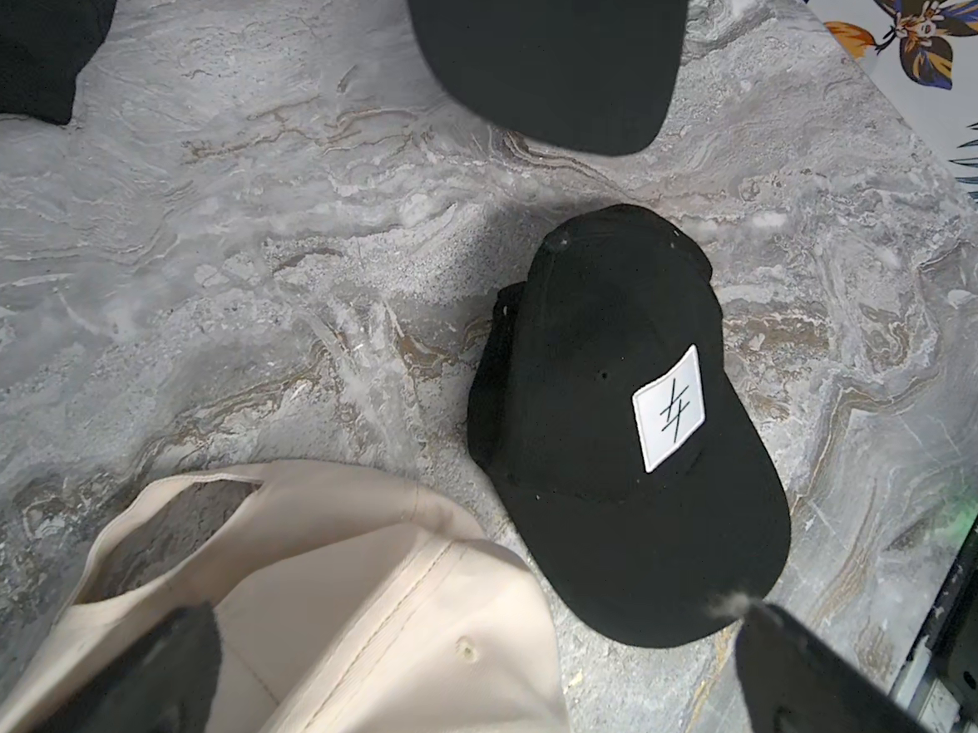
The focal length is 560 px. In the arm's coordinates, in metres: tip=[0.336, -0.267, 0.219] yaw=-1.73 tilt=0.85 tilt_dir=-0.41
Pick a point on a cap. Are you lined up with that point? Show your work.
Cap: pixel (612, 439)
Where the gripper would land if it went straight down: (402, 590)
Offset right in the picture ≈ 0.107 m
Offset up in the picture ≈ 0.058 m
Picture right, in the arm's axes = (cos(yaw), sin(yaw)) = (cos(-1.73), sin(-1.73)) = (-0.159, -0.987)
Picture up, in the arm's axes = (-sin(yaw), cos(yaw)) = (0.987, -0.159)
Move = offset right × picture right + offset up × picture up = 0.107 × (-0.159, -0.987) + 0.058 × (0.987, -0.159) = (0.040, -0.115) m
Goal = tip + move = (0.336, -0.267) + (0.040, -0.115) = (0.376, -0.382) m
Length of the move = √(0.040² + (-0.115)²) = 0.122 m
Lined up (within 0.02 m)? 0.122 ≥ 0.02, so no
